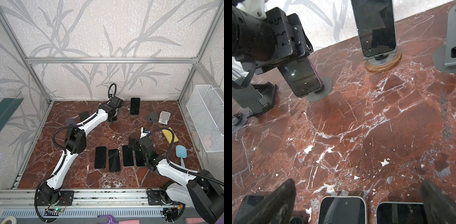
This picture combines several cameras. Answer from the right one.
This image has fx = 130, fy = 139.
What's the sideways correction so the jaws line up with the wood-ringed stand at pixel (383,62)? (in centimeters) Should be 6.9 cm right.
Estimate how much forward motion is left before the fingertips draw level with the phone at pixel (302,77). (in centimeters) The phone at pixel (302,77): 22.3 cm.
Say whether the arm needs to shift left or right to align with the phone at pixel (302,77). For the phone at pixel (302,77), it's left.
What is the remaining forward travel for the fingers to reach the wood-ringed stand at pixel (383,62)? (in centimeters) Still 25.7 cm.
